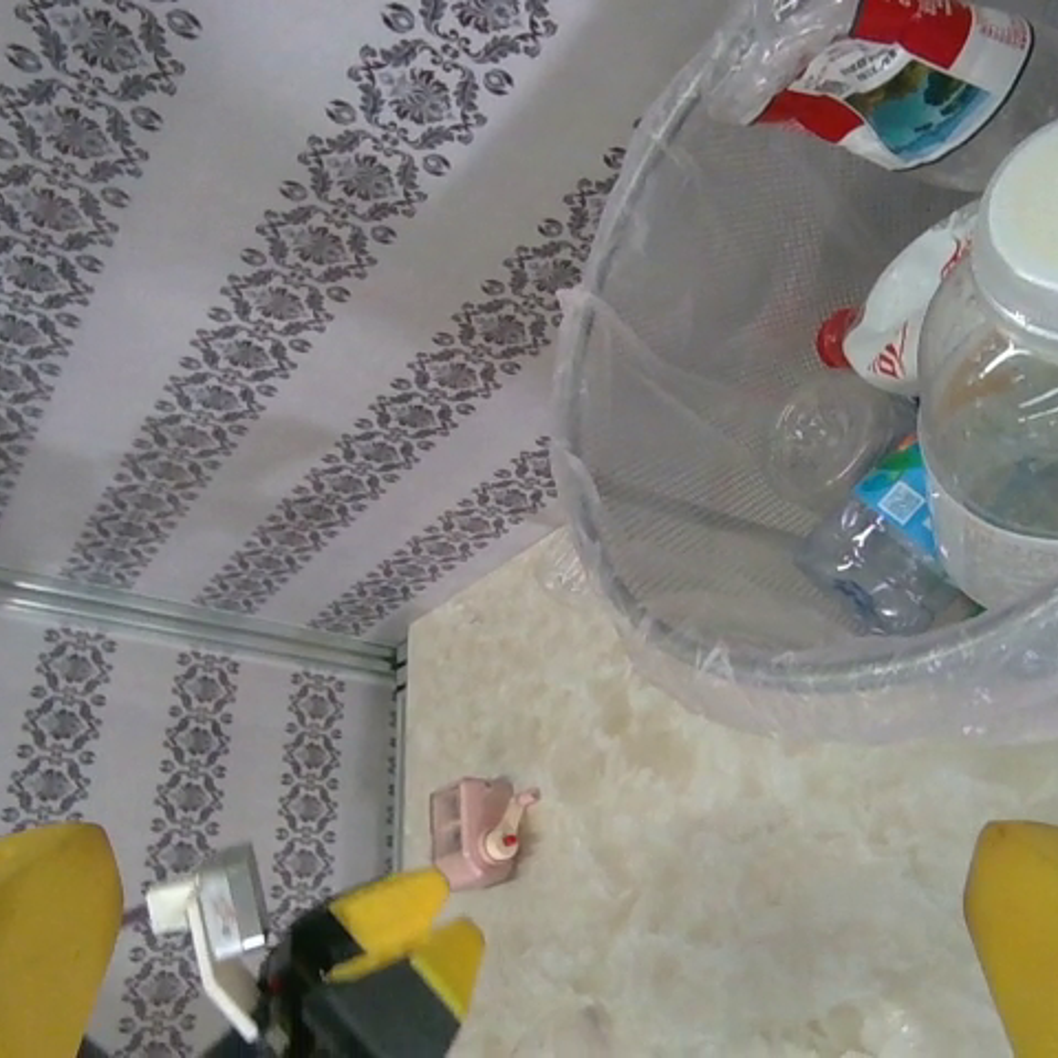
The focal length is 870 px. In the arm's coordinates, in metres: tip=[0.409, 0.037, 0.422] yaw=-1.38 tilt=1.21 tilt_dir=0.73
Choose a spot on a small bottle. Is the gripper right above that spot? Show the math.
Small bottle: pixel (869, 556)
Going straight down, the gripper lands: right of the picture
Error right in the picture ≈ -0.087 m
Error up in the picture ≈ 0.137 m
Picture right, in the arm's axes = (cos(yaw), sin(yaw)) = (cos(-1.38), sin(-1.38)) = (0.190, -0.982)
Picture up, in the arm's axes = (-sin(yaw), cos(yaw)) = (0.982, 0.190)
Move = error right · picture right + error up · picture up = -0.087 · (0.190, -0.982) + 0.137 · (0.982, 0.190) = (0.118, 0.111) m
Goal = tip + move = (0.409, 0.037) + (0.118, 0.111) = (0.527, 0.148) m
Length of the move = √(0.118² + 0.111²) = 0.162 m
Lined up (within 0.02 m)? 0.162 ≥ 0.02, so no
